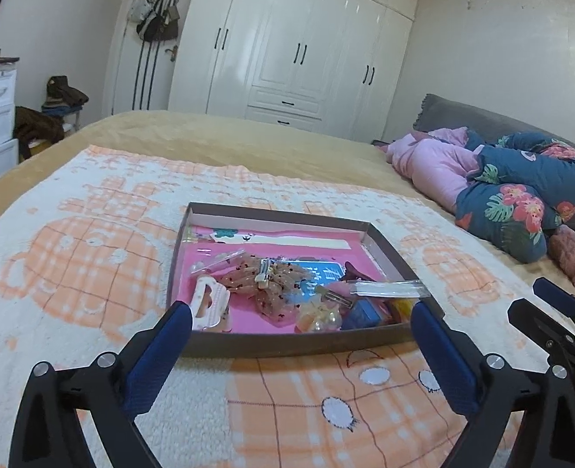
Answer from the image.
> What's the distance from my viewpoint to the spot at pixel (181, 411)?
~6 inches
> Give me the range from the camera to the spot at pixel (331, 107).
~104 inches
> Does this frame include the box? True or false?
true
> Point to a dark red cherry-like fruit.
I don't see a dark red cherry-like fruit.
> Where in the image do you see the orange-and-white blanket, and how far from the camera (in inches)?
(300, 412), 7 inches
